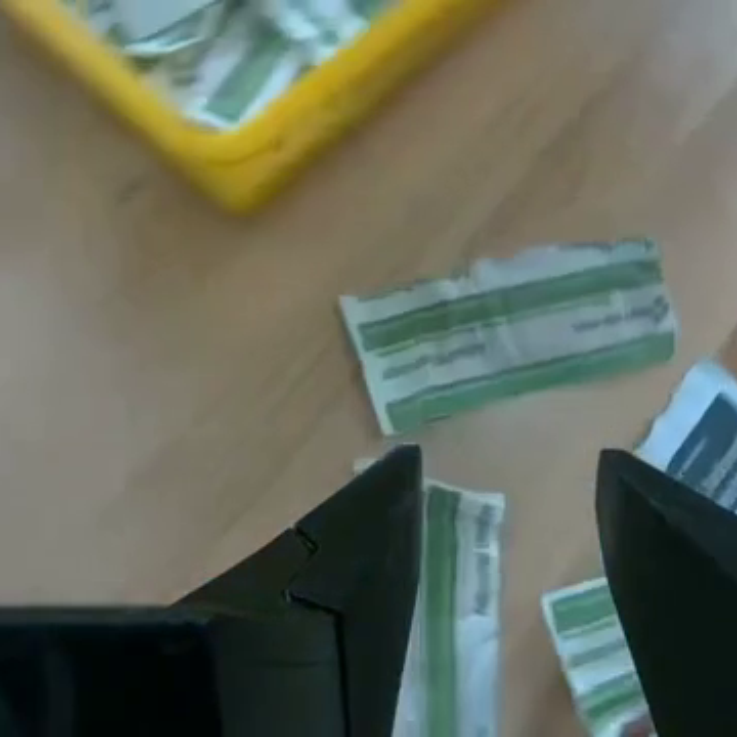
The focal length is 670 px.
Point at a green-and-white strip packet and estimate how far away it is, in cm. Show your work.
Location: (555, 318)
Endpoints: (495, 261), (530, 389)
Span in the image = √((530 − 495)² + (389 − 261)²) = 133 px
Physical span ≈ 3.3 cm
Depth = focal length × physical span ÷ span in the image = 670 × 3.3 ÷ 133 = 16.6 cm
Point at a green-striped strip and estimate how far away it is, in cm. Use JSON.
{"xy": [455, 398], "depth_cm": 15.7}
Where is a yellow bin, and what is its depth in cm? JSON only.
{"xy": [240, 162], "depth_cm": 9.9}
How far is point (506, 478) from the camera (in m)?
0.157
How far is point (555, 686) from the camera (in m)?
0.150
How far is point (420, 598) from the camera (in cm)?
14.5
